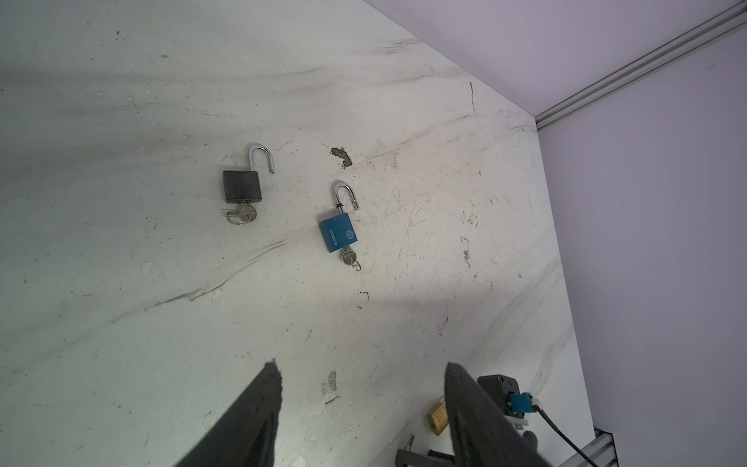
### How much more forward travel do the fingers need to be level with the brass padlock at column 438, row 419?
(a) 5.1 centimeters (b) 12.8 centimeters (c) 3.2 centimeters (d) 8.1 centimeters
b

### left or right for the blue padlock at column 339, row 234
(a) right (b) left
b

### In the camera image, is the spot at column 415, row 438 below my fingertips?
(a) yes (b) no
a

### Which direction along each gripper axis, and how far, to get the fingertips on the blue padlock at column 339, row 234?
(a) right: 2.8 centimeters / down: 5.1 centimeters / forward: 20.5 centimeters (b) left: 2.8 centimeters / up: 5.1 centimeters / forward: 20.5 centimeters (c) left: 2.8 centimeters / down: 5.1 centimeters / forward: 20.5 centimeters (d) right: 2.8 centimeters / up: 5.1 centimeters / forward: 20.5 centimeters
c

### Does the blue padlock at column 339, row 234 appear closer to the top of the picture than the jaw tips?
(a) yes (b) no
a

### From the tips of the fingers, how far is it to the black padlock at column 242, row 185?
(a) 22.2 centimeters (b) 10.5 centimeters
a

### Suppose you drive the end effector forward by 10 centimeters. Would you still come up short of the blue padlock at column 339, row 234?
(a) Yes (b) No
a

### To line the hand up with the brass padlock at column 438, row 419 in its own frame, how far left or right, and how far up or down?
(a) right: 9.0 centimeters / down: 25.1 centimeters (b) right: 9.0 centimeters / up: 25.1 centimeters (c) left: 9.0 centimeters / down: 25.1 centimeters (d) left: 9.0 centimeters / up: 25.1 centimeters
a

